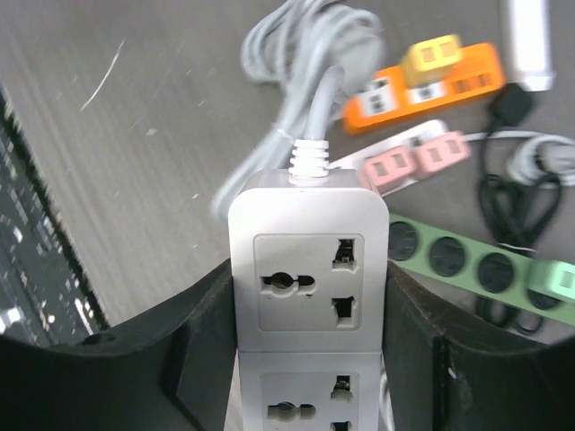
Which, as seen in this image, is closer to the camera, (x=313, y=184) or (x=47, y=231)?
(x=313, y=184)

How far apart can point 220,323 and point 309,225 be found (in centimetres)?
3.9

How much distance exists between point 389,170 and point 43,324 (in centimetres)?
35.8

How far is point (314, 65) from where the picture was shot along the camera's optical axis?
161 millimetres

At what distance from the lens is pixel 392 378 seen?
116mm

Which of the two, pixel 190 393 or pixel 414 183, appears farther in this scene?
pixel 414 183

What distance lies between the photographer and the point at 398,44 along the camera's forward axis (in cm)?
39.9

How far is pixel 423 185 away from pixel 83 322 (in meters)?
0.364

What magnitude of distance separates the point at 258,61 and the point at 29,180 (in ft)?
0.838

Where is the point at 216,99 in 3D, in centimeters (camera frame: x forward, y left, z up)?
(40.1, 7.1, 11.8)

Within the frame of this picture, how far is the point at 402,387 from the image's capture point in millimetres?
101

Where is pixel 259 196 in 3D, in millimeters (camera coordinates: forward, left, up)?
(119, 8, 6)

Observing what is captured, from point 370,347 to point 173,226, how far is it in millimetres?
303

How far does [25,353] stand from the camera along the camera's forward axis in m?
0.043

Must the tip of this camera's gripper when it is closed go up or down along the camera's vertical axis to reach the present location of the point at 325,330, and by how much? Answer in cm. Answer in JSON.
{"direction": "down", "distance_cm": 1.8}

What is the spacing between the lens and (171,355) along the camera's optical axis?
0.077 m

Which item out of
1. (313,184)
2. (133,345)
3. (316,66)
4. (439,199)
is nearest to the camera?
(133,345)

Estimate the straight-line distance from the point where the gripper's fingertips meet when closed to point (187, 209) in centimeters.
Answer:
26.9

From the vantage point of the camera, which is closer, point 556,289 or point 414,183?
point 556,289

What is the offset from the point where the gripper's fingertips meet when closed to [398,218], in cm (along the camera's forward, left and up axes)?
(20.7, -9.5, 1.7)

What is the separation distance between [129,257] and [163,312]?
1.067 feet

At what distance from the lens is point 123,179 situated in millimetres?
398

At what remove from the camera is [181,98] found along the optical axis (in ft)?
1.318

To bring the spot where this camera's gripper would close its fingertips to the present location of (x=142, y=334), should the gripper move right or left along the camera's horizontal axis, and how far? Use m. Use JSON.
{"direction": "left", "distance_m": 0.037}

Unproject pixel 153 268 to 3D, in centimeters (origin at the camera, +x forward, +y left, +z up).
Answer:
(39.2, 13.1, -5.2)

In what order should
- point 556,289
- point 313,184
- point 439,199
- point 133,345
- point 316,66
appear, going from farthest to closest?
point 439,199 > point 556,289 > point 316,66 > point 313,184 > point 133,345

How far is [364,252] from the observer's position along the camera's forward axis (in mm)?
121
